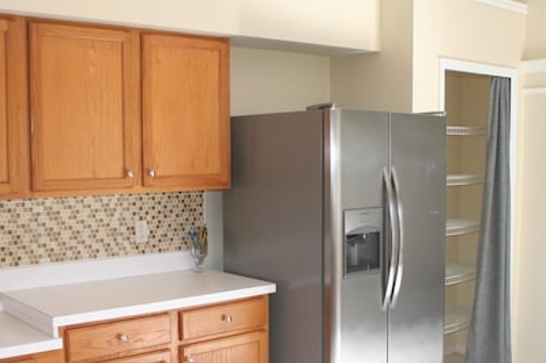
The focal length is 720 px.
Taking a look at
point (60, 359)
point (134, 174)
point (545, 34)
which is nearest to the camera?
point (60, 359)

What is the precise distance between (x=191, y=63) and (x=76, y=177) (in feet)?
2.56

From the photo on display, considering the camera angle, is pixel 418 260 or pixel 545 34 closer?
pixel 418 260

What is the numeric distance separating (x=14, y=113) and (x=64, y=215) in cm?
63

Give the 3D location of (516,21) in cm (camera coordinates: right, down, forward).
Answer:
(155, -102, 458)

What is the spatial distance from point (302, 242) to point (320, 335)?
0.43 meters

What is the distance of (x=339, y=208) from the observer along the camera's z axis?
3.17 metres

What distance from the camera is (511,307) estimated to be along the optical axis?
15.3 ft

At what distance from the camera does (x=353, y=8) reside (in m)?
3.96

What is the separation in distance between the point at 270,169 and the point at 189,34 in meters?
0.73

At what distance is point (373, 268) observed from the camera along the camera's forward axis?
3.36m

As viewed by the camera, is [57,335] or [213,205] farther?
[213,205]

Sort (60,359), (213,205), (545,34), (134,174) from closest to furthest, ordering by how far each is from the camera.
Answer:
(60,359)
(134,174)
(213,205)
(545,34)

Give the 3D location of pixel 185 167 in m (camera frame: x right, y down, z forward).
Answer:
(-0.41, -0.06, 3.42)

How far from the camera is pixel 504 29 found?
4501 millimetres

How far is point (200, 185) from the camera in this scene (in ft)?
11.5

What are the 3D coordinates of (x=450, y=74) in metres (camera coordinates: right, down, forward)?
(1.20, -0.73, 4.88)

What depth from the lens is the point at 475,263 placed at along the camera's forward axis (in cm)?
474

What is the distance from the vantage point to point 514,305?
4.67 meters

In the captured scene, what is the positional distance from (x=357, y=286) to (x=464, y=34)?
181cm

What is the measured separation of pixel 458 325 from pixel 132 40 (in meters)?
2.69

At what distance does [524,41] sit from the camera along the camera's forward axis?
4.64 meters
